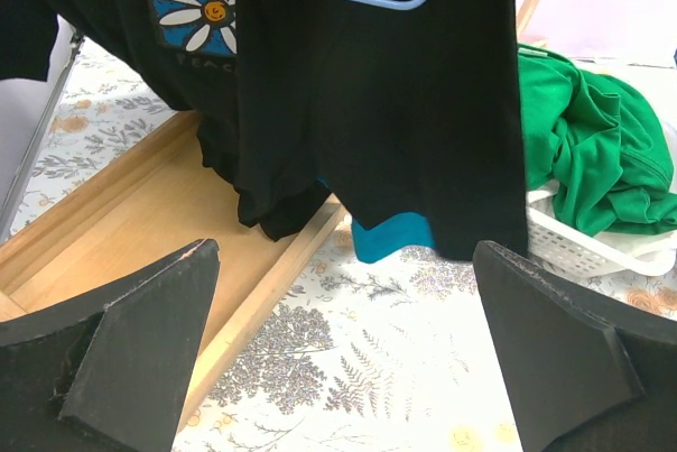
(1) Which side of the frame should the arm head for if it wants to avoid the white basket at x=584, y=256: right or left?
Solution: Left.
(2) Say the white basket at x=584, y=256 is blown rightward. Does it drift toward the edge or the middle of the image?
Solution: The edge.
